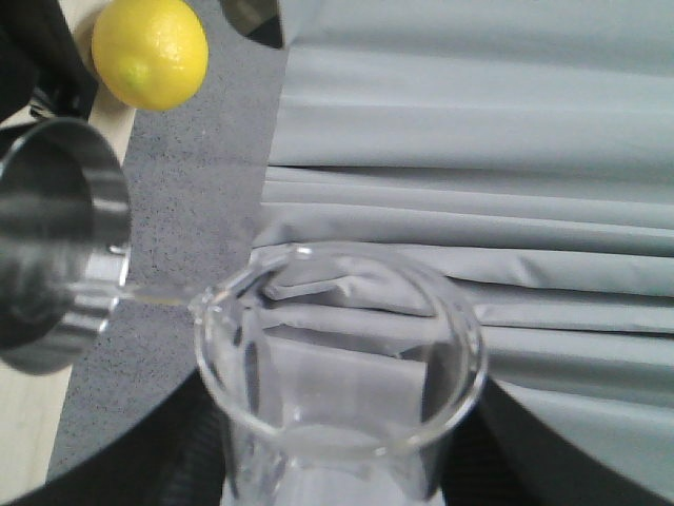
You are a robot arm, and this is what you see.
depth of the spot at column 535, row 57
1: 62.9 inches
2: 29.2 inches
2

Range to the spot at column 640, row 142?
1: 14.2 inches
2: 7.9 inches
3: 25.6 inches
3

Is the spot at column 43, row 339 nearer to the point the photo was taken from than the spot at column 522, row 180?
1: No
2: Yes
2

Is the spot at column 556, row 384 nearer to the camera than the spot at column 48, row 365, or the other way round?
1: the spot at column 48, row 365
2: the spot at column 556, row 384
1

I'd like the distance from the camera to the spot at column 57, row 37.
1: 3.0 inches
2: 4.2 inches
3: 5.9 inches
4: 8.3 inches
3

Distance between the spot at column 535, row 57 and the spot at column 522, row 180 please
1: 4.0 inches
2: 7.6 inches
2

